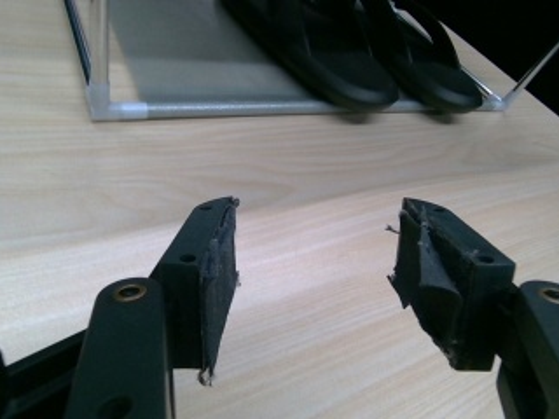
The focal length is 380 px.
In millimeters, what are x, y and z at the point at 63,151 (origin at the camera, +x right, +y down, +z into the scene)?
(-127, -35, 225)

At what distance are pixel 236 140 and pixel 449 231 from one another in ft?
0.704

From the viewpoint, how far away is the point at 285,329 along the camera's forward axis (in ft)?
0.636

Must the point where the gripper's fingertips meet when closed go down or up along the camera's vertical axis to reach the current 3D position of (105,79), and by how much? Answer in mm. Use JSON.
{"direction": "up", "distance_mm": 86}

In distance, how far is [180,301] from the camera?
0.074 meters

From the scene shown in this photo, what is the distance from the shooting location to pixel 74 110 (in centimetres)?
24.9

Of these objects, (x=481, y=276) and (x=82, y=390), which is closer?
(x=82, y=390)

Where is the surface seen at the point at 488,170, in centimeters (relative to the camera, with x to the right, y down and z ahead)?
(20.9, -3.9, 37.4)

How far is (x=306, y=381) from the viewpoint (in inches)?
7.06

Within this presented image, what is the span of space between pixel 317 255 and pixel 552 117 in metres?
0.505

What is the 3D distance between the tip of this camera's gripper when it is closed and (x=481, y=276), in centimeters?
5.1

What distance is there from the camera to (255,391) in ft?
0.556

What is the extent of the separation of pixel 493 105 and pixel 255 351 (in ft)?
1.474

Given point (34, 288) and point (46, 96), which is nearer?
point (34, 288)

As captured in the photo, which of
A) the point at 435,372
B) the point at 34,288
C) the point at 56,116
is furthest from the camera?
the point at 56,116

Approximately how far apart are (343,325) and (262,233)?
71mm

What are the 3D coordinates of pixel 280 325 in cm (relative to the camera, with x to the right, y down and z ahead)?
(0.1, 6.0, 19.4)

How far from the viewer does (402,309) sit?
8.83 inches

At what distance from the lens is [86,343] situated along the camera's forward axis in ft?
0.185

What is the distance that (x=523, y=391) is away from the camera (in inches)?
2.49

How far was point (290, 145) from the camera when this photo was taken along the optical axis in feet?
0.975

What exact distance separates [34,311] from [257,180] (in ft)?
0.482

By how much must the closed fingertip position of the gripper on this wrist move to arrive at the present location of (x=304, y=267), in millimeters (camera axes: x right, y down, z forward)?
(4, 27, 110)

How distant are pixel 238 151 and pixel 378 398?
0.589 ft

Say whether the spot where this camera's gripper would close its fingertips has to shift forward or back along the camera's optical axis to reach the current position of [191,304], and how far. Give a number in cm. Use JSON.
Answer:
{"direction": "back", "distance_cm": 3.9}

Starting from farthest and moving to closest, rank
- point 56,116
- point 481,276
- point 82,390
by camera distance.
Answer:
point 56,116
point 481,276
point 82,390

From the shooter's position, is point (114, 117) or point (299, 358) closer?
point (299, 358)
